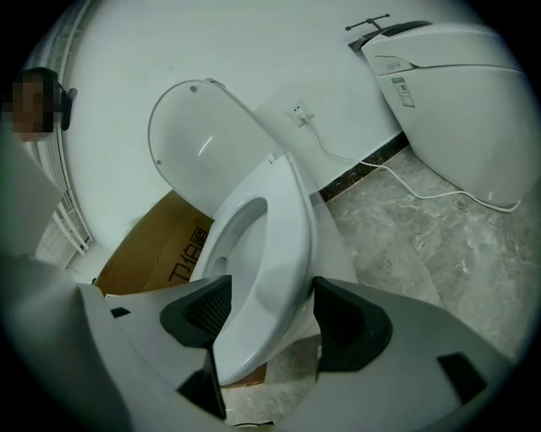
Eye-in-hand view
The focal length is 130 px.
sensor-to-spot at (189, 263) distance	39.6 cm
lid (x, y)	(199, 144)
